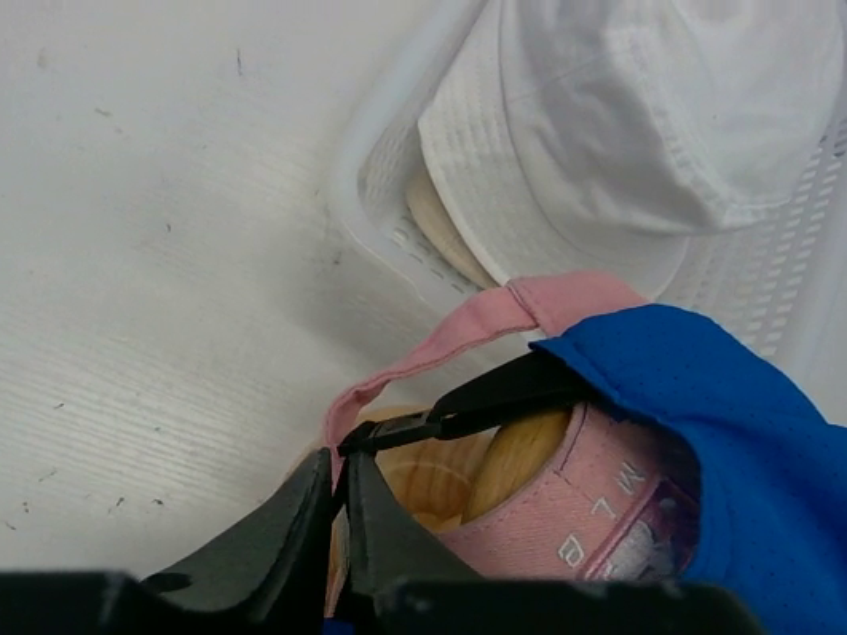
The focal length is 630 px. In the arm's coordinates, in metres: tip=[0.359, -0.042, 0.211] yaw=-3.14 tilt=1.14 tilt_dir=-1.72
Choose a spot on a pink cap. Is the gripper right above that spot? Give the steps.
Pink cap: pixel (560, 496)
Going straight down, the gripper lands at: (240, 502)
Error right in the image ≈ 0.040 m
Error up in the image ≈ -0.009 m
Image right, in the arm's axes = (cos(yaw), sin(yaw)) = (cos(-3.14), sin(-3.14)) = (-1.000, -0.002)
Image up, in the arm's axes = (-sin(yaw), cos(yaw)) = (0.002, -1.000)
Move = error right × image right + error up × image up = 0.040 × (-1.000, -0.002) + (-0.009) × (0.002, -1.000) = (-0.040, 0.009) m
Target = tip + move = (0.359, -0.042) + (-0.040, 0.009) = (0.319, -0.033) m
Length of the move = √((-0.040)² + 0.009²) = 0.041 m
Lined up (within 0.02 m)? 0.041 ≥ 0.02, so no
